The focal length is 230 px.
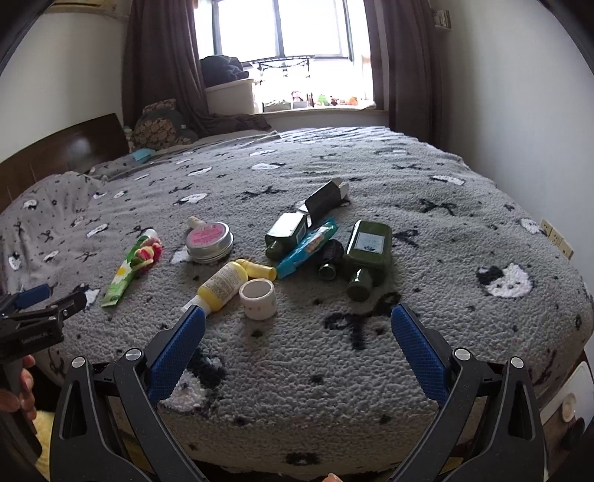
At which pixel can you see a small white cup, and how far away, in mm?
(258, 299), 194 mm

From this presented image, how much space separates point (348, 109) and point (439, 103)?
0.72 m

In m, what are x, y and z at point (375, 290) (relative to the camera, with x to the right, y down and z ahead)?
(0.081, 0.047, 0.219)

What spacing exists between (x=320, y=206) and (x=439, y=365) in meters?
0.30

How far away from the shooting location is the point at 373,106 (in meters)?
1.46

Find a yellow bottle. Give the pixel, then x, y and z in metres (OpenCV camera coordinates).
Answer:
(222, 284), at (-0.074, 0.041, 0.222)

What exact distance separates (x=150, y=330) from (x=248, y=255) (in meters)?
0.16

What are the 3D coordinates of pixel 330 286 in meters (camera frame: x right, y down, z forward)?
(0.036, 0.044, 0.234)

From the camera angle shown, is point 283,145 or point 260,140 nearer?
point 283,145

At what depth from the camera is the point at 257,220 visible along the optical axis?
373 millimetres

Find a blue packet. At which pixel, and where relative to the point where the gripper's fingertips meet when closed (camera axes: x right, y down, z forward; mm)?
(308,247), offset (11, -32, 111)

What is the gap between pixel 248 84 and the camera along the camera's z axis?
1426 millimetres

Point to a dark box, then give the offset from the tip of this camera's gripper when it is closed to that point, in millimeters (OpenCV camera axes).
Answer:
(326,200), offset (47, -105, 227)

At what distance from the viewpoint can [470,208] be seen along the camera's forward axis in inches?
13.49

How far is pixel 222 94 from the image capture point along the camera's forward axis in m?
1.44

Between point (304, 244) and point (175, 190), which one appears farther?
point (175, 190)

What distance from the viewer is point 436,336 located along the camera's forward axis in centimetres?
7.9

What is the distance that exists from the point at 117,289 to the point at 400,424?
1.175 feet

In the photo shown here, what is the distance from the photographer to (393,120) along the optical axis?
4.660ft

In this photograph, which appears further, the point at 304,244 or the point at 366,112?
the point at 366,112

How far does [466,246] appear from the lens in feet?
0.84
